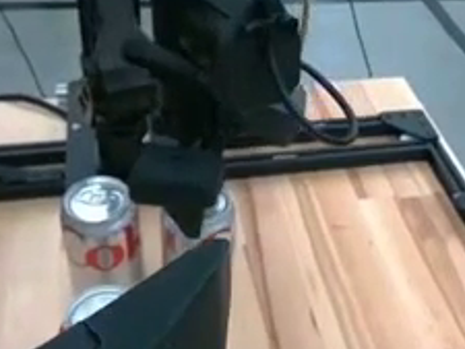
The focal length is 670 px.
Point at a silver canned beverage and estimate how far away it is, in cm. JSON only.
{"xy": [102, 238], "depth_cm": 54.7}
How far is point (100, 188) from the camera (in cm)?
56.9
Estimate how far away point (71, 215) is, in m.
0.544
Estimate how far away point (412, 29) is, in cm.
289.7
